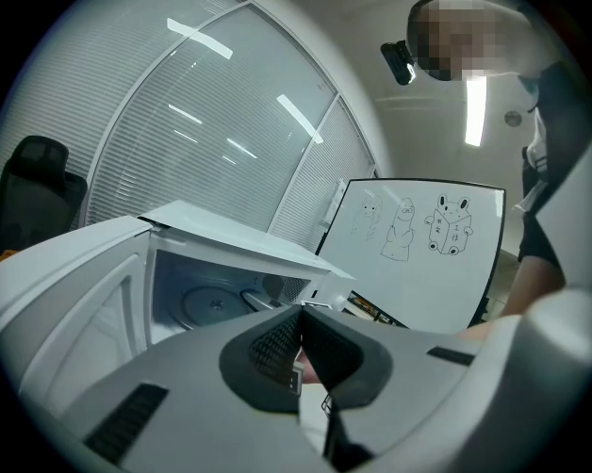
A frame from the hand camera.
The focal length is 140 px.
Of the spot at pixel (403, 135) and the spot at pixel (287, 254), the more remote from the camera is the spot at pixel (403, 135).
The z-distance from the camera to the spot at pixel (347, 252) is 106.6 cm.
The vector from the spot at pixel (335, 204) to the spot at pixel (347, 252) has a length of 58.4 cm.
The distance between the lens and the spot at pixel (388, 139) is 178.1 cm.
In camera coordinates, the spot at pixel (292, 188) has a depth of 105.0 cm.
